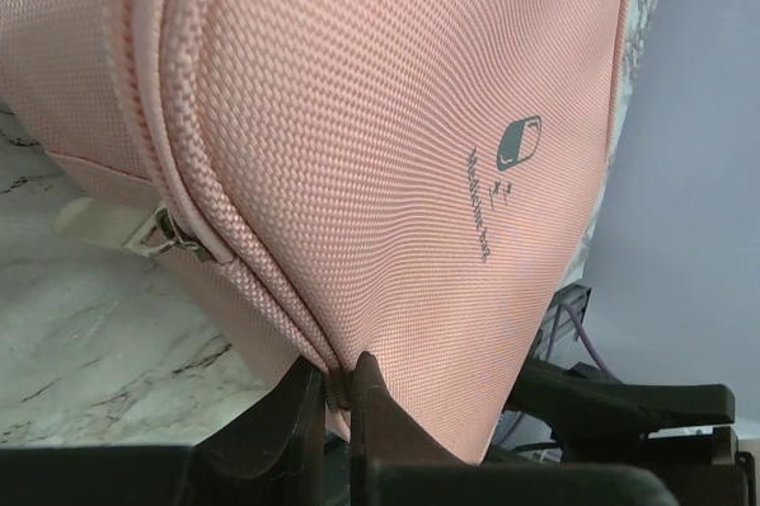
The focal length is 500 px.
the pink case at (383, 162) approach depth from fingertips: 1 in.
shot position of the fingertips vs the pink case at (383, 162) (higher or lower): Lower.
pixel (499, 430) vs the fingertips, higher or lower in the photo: Lower.
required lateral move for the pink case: Right.
